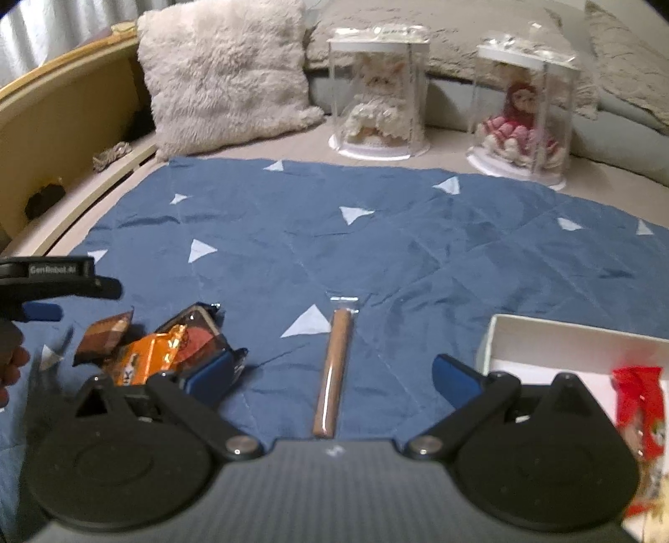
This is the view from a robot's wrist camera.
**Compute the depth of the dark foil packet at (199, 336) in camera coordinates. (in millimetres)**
Around 226 millimetres

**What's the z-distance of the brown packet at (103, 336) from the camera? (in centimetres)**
Around 22.6 centimetres

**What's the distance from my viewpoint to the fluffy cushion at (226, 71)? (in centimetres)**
Around 46.0 centimetres

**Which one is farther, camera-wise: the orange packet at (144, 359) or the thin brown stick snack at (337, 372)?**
The thin brown stick snack

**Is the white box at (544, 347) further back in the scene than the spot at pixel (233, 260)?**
No

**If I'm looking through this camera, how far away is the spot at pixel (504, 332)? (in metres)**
Around 0.199 metres

